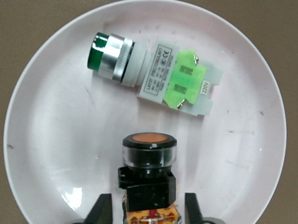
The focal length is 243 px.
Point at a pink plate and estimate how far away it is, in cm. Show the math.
Position in the image: (37, 118)
Endpoints: (4, 130), (286, 130)
Span in pixels = 286 - 4 = 282 px
Physical span ≈ 18.5 cm
Distance = focal length * physical span / span in pixels = 243 * 18.5 / 282 = 15.9 cm
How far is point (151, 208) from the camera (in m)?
0.144
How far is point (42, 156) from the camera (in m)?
0.159
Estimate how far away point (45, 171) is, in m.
0.160
